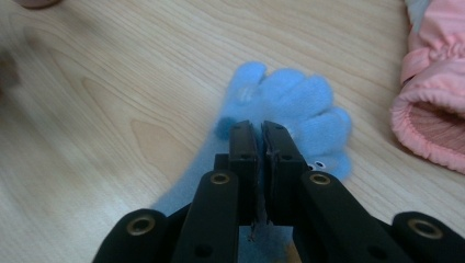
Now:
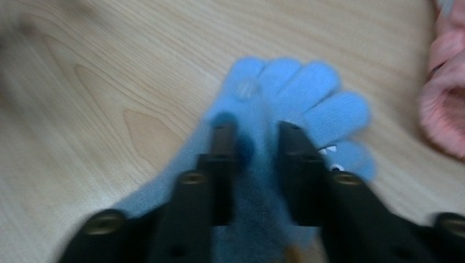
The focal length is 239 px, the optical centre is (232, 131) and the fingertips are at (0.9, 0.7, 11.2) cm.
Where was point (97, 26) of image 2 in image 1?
[100, 40]
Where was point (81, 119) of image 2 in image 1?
[92, 130]
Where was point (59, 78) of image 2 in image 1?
[68, 91]
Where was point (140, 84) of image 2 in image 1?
[145, 96]
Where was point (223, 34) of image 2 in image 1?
[219, 47]
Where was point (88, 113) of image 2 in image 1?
[98, 124]
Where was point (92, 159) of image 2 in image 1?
[105, 166]
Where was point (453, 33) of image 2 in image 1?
[421, 50]
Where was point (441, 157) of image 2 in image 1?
[410, 157]
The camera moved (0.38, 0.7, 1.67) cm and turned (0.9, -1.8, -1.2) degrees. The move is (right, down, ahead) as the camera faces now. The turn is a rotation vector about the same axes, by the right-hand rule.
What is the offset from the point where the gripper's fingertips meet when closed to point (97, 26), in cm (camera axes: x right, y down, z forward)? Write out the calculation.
In image 1: (100, 40)
Lens distortion: small
Corrected for the turn = (100, 40) rotated by (-0.9, 1.8, 1.2) degrees = (112, 43)
Parallax in y = 43 - 26 = 17 px
Pixels from centre = 43 - 131 = -88 px
Depth = (focal length * move down - pixels from centre * move ahead) / parallax = (239 * 0.7 - (-88) * 1.67) / 17 = (167.3 - (-146.96)) / 17 = 314.26 / 17 = 18.5 cm
Right of the camera: about -10.6 cm
Down from the camera: about -8.2 cm
From the fingertips = (right, down, depth) - fingertips = (-10.6, -8.2, 18.5) - (0.9, 0.7, 11.2) = (-11.5, -8.9, 7.3) cm
Would closing now pinch that exact spot? no
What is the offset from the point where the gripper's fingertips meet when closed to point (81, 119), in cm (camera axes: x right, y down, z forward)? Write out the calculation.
In image 1: (92, 130)
Lens distortion: small
Corrected for the turn = (92, 130) rotated by (-0.9, 1.8, 1.2) degrees = (102, 131)
Parallax in x = 102 - 81 = 21 px
Pixels from centre = 102 - 232 = -130 px
Depth = (focal length * move right - pixels from centre * move ahead) / parallax = (239 * 0.38 - (-130) * 1.67) / 21 = (90.82 - (-217.1)) / 21 = 307.92 / 21 = 14.7 cm
Right of the camera = (x - centre x) * depth / focal length = (81 - 232) * 14.7 / 239 = -9.3 cm
Down from the camera = (y - centre y) * depth / focal length = (119 - 131) * 14.7 / 239 = -0.7 cm
From the fingertips = (right, down, depth) - fingertips = (-9.3, -0.7, 14.7) - (0.9, 0.7, 11.2) = (-10.2, -1.4, 3.5) cm
Would closing now pinch that exact spot? no
